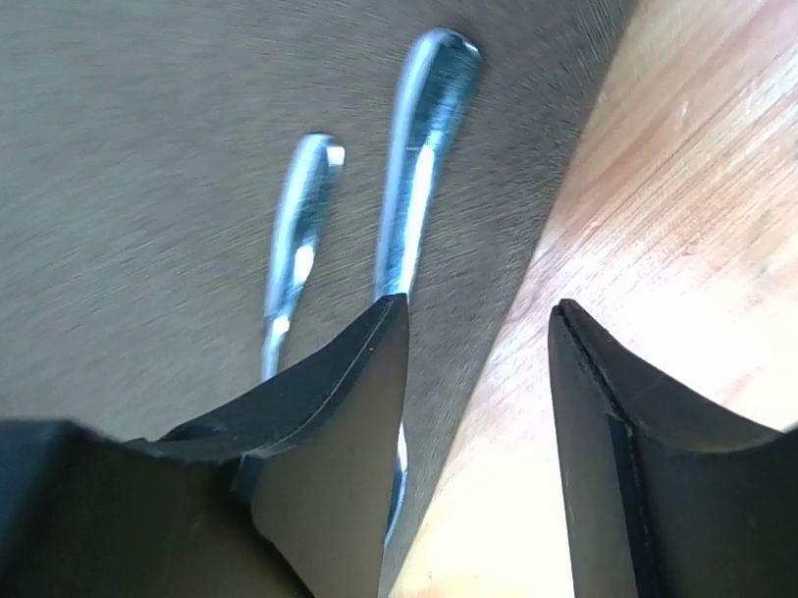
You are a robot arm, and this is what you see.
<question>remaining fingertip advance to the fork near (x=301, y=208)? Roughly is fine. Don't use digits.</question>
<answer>Five centimetres</answer>
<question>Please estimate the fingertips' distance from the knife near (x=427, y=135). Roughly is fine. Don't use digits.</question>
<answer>Six centimetres</answer>
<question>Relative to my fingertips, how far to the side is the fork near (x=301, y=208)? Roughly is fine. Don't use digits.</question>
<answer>Five centimetres left</answer>
